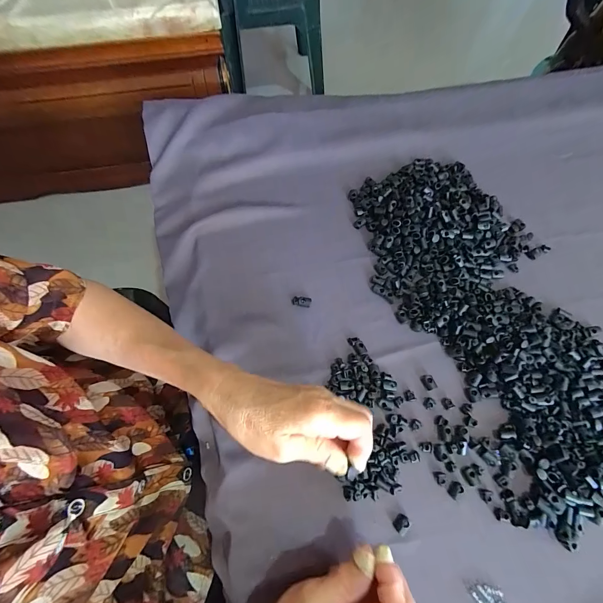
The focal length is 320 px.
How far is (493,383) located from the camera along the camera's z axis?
0.323 m

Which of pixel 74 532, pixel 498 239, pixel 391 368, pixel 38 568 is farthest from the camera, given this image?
pixel 498 239

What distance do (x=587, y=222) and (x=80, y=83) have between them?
1125 mm

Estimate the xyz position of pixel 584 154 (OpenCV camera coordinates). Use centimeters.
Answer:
(42.4, -22.0, 47.6)

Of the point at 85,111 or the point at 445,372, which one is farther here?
the point at 85,111

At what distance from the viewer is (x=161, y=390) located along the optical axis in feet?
1.312

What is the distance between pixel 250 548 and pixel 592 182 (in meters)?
0.625

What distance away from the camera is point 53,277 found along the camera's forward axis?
0.284 metres

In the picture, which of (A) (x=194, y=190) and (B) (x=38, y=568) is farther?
(A) (x=194, y=190)

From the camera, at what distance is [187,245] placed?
39.9 centimetres

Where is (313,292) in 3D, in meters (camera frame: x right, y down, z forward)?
(0.013, -0.010, 0.369)

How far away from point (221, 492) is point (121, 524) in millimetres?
85

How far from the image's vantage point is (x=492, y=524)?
0.283 meters

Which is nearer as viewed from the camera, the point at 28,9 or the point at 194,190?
the point at 194,190

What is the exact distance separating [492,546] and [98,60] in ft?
3.771

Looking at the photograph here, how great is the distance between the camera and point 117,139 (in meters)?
0.998

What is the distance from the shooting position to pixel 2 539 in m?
0.207

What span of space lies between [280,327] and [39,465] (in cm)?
22.1

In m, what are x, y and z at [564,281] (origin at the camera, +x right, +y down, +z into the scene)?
(0.318, -0.024, 0.384)

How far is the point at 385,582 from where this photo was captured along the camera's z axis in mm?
216

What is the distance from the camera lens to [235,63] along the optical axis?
1.234 meters

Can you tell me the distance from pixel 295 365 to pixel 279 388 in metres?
0.095

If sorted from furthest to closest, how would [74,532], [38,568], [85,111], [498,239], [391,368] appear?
[85,111], [498,239], [391,368], [74,532], [38,568]
